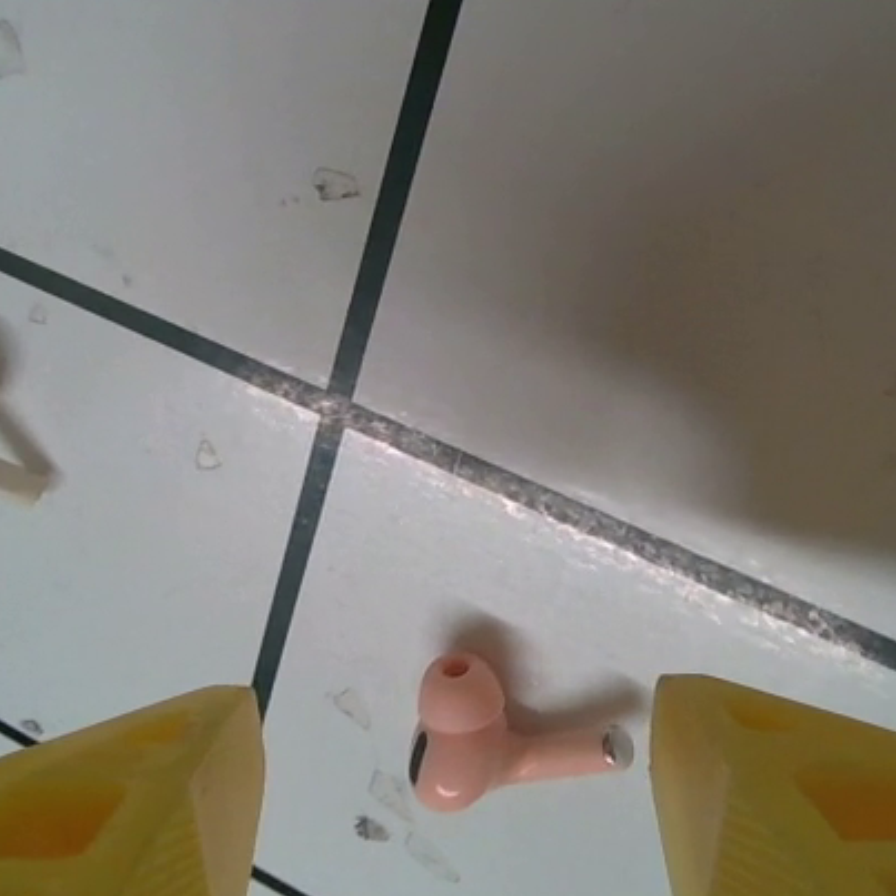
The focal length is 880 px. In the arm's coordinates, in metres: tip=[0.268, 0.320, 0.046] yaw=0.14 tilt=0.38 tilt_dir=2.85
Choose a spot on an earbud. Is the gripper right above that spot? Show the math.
Earbud: at (465, 754)
Going straight down, the gripper lands at: (532, 577)
Error right in the image ≈ -0.008 m
Error up in the image ≈ -0.026 m
Image right, in the arm's axes = (cos(yaw), sin(yaw)) = (cos(0.14), sin(0.14)) = (0.990, 0.140)
Image up, in the arm's axes = (-sin(yaw), cos(yaw)) = (-0.140, 0.990)
Move = error right * image right + error up * image up = -0.008 * (0.990, 0.140) + (-0.026) * (-0.140, 0.990) = (-0.004, -0.027) m
Target = tip + move = (0.268, 0.320) + (-0.004, -0.027) = (0.264, 0.293) m
Length of the move = sqrt((-0.004)^2 + (-0.027)^2) = 0.027 m
Lined up (within 0.02 m)? 0.027 >= 0.02, so no
